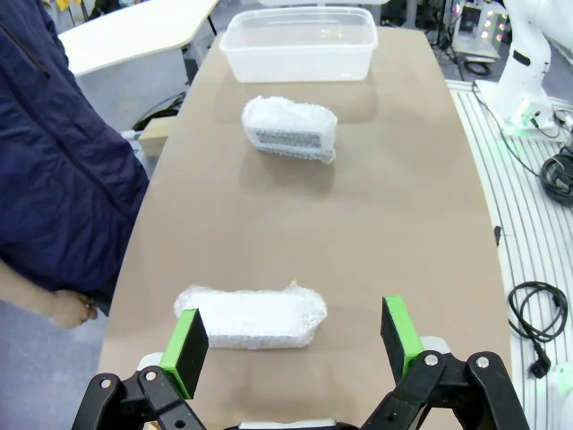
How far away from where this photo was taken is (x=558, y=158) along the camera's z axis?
2.082ft

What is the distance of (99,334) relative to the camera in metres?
1.39

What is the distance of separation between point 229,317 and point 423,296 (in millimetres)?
260

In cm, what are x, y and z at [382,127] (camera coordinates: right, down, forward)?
(17.7, -17.4, 57.9)

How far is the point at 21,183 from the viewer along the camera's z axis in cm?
37.9

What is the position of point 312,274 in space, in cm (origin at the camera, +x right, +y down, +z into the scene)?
(3.2, 7.6, 45.0)

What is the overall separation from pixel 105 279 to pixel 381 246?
1.778ft

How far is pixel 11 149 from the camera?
35.1 cm

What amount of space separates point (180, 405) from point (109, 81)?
123.30 inches

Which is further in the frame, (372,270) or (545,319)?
(545,319)

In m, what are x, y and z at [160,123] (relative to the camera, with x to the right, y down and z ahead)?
(-0.719, -0.545, 1.674)

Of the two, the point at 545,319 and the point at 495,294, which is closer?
the point at 495,294

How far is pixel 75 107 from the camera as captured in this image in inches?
18.92

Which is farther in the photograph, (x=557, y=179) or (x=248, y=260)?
(x=557, y=179)

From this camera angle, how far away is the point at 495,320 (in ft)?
1.26

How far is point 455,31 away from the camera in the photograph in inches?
80.51

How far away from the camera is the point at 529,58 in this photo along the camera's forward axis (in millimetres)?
565

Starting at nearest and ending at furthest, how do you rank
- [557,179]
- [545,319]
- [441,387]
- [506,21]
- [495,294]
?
[441,387]
[495,294]
[545,319]
[557,179]
[506,21]

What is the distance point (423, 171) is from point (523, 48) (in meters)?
0.48

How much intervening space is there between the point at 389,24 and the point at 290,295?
2.71m

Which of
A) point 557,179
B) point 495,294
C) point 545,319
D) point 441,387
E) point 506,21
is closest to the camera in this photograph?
point 441,387

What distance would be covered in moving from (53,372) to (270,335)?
1717 mm

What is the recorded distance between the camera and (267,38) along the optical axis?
0.74 m
